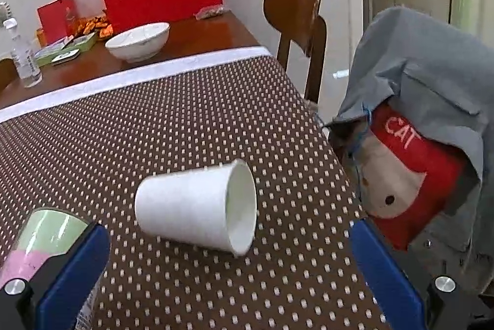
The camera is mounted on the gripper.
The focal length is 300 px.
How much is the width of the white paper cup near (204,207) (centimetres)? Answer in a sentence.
A gripper closing on the white paper cup near (204,207) needs an opening of about 6.1 cm.

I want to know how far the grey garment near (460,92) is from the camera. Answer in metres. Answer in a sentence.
In camera coordinates, the grey garment near (460,92) has a depth of 0.354 m.

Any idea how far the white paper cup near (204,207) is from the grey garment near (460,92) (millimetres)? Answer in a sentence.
The grey garment near (460,92) lies at a distance from the white paper cup near (204,207) of about 411 mm.

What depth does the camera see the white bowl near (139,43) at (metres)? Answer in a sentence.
The camera is separated from the white bowl near (139,43) by 0.642 m.

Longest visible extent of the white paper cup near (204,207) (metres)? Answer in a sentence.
The object referred to as the white paper cup near (204,207) is roughly 0.102 m long.

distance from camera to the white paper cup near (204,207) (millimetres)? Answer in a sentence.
In this image, the depth of the white paper cup near (204,207) is roughly 209 mm.

